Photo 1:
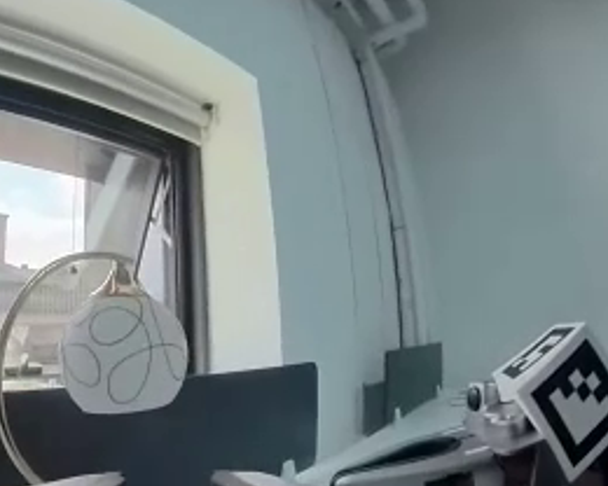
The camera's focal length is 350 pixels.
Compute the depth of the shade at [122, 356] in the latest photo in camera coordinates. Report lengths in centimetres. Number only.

25.1

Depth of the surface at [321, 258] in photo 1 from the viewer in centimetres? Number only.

106.9

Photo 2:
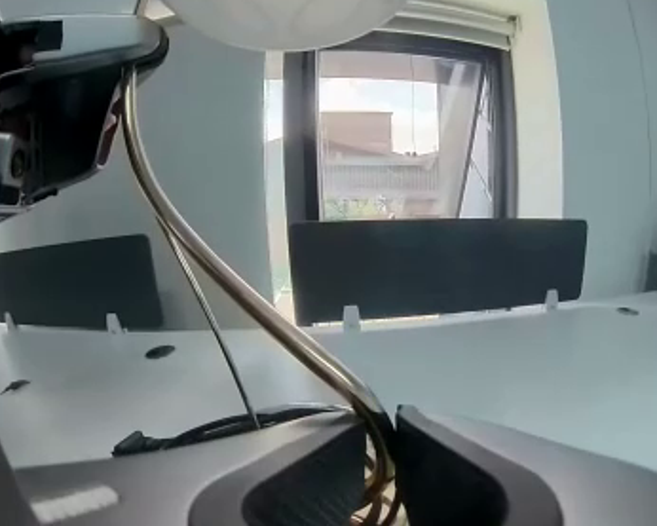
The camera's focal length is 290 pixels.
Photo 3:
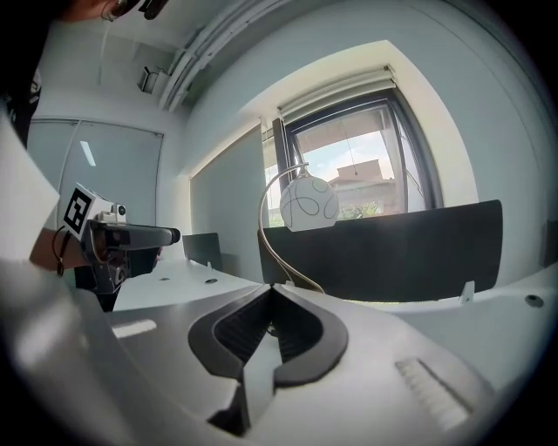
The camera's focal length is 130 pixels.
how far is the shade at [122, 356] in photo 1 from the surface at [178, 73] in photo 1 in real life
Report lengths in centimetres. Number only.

85.8

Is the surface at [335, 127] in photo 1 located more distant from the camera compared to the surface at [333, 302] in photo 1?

yes

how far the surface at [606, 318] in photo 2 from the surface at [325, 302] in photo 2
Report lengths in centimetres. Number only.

73.4

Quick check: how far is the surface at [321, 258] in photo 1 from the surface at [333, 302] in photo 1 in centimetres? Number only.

13.9

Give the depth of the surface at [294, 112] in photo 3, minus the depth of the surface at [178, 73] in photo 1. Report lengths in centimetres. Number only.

-21.9

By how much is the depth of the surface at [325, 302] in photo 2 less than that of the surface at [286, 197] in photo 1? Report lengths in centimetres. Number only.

29.3

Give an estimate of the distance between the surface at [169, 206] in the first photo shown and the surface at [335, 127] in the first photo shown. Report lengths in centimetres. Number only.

76.4

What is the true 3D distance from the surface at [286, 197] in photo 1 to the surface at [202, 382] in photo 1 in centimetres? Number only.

58.2

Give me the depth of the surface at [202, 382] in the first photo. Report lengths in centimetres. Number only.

48.4

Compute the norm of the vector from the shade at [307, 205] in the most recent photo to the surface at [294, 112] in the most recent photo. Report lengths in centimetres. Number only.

76.6

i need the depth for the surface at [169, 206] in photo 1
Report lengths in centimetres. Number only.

100.1

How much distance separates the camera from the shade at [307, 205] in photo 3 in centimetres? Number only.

23.3

